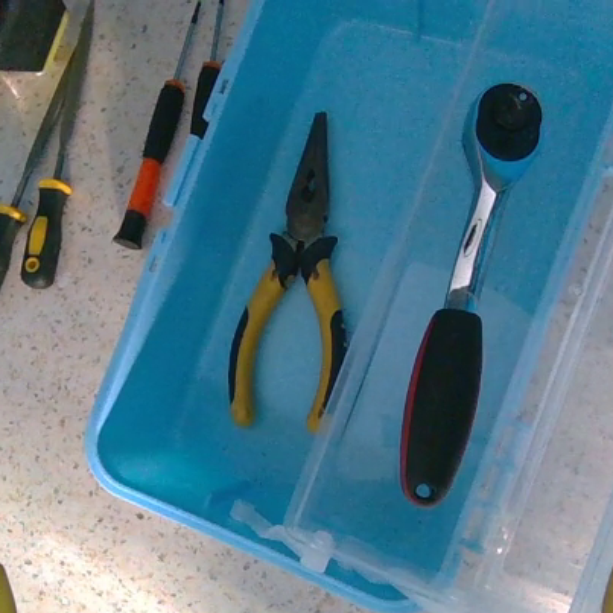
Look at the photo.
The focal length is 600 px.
In this photo, the way the orange-handled screwdriver at pixel (168, 110) must go, left or right, to reach the yellow-handled pliers at pixel (300, 251) is right.
The yellow-handled pliers at pixel (300, 251) is the target; the vertical direction the orange-handled screwdriver at pixel (168, 110) needs to travel in the image is down.
